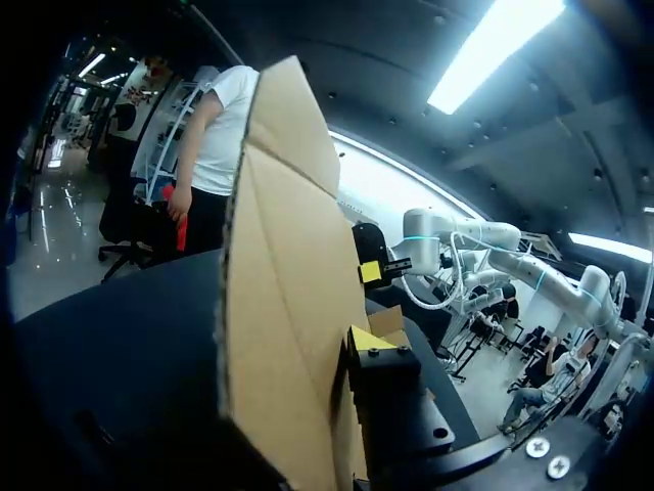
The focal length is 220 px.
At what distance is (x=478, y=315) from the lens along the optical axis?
5.610 feet

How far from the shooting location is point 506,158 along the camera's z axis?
2.627 m

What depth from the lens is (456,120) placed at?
2.631 m

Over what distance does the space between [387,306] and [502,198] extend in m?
4.927

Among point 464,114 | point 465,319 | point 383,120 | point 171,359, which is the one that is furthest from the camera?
point 383,120

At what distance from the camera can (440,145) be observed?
3719mm

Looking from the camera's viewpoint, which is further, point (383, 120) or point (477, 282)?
point (383, 120)

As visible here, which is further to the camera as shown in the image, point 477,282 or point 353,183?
point 353,183

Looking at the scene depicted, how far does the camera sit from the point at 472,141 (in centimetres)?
281.3

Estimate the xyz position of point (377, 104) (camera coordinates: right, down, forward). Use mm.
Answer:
(815, -2915, 3466)

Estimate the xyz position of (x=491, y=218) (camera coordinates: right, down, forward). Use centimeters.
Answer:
(366.3, -81.7, 410.4)

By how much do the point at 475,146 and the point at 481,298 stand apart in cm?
264.0

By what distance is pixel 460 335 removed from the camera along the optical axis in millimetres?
1728

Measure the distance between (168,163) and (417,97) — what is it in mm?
3752

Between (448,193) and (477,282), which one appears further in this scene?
(448,193)

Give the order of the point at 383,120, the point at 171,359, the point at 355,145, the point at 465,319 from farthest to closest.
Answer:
1. the point at 355,145
2. the point at 383,120
3. the point at 465,319
4. the point at 171,359

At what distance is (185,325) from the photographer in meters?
0.242

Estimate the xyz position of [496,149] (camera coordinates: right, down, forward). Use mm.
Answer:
(2333, -1504, 2230)

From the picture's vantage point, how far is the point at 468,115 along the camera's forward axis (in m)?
2.315

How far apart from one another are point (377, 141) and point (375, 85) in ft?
4.474

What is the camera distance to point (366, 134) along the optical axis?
4086mm

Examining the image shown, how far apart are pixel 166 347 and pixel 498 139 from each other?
136.35 inches

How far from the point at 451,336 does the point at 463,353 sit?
11.17 inches
